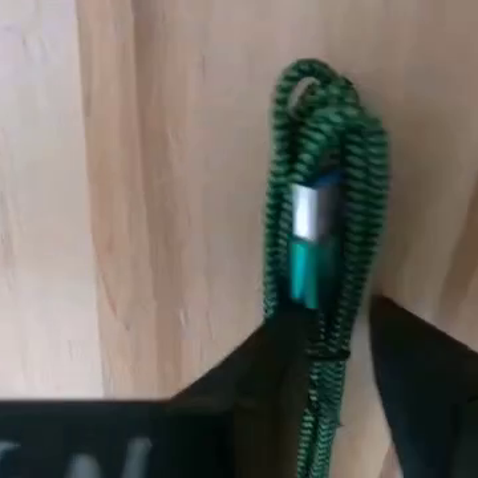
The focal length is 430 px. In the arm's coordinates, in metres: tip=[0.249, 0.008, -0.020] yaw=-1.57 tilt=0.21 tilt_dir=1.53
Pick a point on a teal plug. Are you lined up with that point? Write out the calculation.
Teal plug: pixel (314, 247)
Going straight down, the gripper lands at: (340, 317)
Error right in the picture ≈ -0.004 m
Error up in the picture ≈ 0.024 m
Picture right, in the arm's axes = (cos(yaw), sin(yaw)) = (cos(-1.57), sin(-1.57)) = (0.001, -1.000)
Picture up, in the arm's axes = (-sin(yaw), cos(yaw)) = (1.000, 0.001)
Move = error right × picture right + error up × picture up = -0.004 × (0.001, -1.000) + 0.024 × (1.000, 0.001) = (0.024, 0.004) m
New position = tip + move = (0.249, 0.008) + (0.024, 0.004) = (0.273, 0.012) m
Distance to move = √(0.024² + 0.004²) = 0.024 m
Lined up (within 0.02 m)? 0.024 ≥ 0.02, so no
